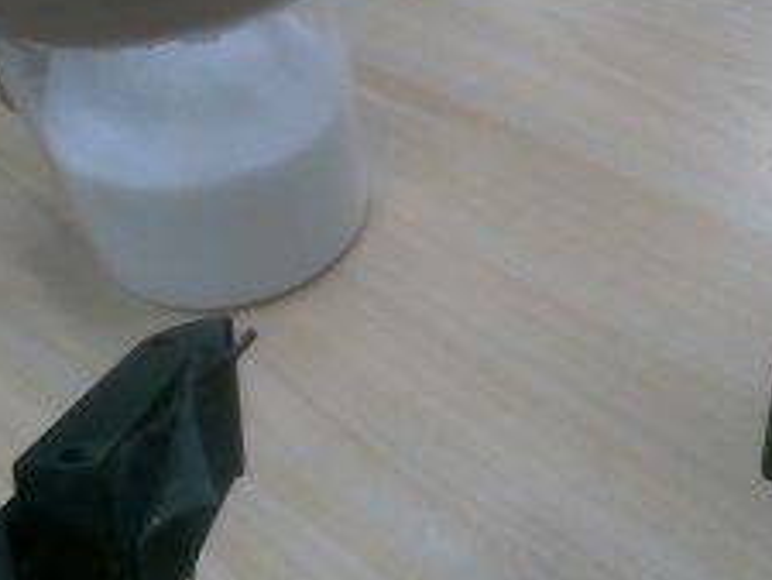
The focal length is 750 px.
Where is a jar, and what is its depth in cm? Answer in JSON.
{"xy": [149, 5], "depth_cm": 12.8}
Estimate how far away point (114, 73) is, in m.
0.141
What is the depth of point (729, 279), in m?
0.198
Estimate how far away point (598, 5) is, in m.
0.291
